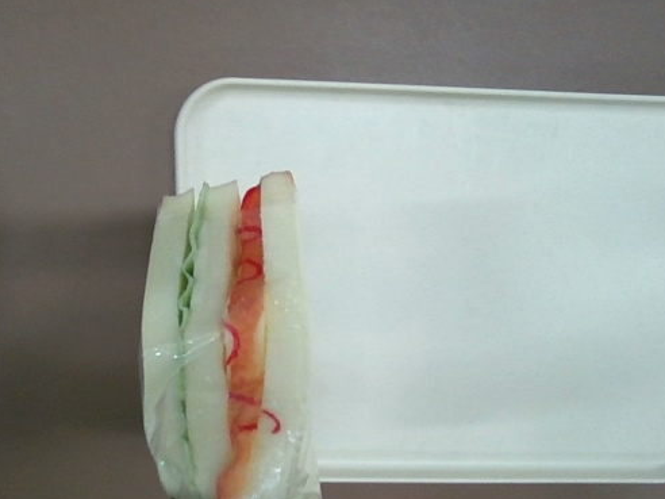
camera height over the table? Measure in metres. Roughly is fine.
0.33 m
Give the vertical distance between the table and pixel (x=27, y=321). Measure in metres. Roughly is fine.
0.00 m
